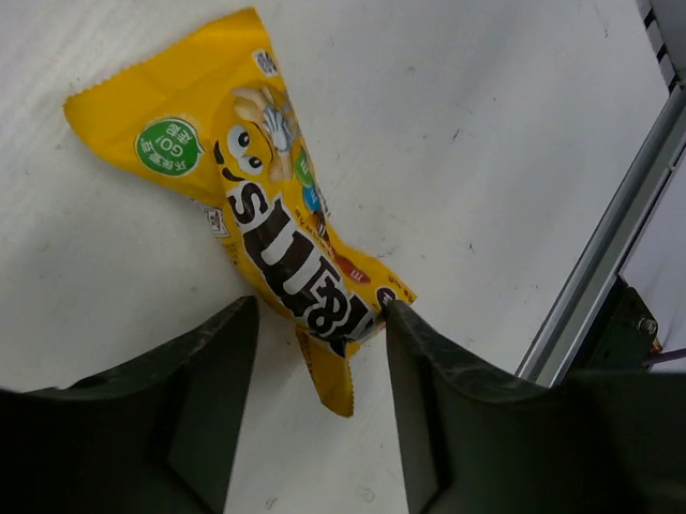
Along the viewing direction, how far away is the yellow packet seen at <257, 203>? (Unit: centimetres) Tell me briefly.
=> Approximately 11.8 centimetres.
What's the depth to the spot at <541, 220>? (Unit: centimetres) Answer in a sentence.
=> It's roughly 23.5 centimetres from the lens.
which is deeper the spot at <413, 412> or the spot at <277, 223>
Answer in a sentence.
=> The spot at <277, 223> lies farther out.
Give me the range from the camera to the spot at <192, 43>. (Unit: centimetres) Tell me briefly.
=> 11.7 centimetres, roughly.
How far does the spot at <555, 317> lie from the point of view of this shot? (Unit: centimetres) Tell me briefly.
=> Estimated at 26.1 centimetres.
